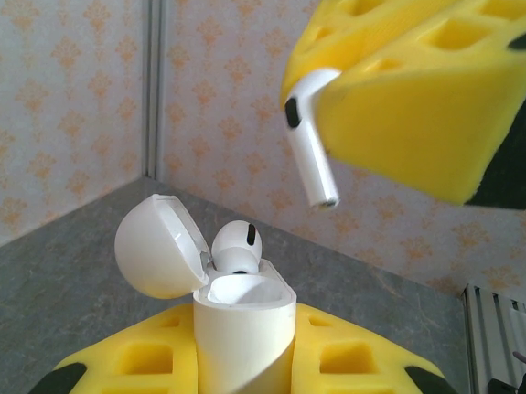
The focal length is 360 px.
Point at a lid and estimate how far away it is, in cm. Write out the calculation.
Location: (163, 255)
Edge pixels: (134, 208), (186, 293)
Size in the image = √((186 - 134)² + (293 - 208)²) = 100 px
Actual size ≈ 1.9 cm
Depth = focal length · actual size / size in the image = 360 · 1.9 / 100 = 6.8 cm
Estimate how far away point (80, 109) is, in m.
0.672
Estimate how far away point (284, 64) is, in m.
0.666
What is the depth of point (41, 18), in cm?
55.1
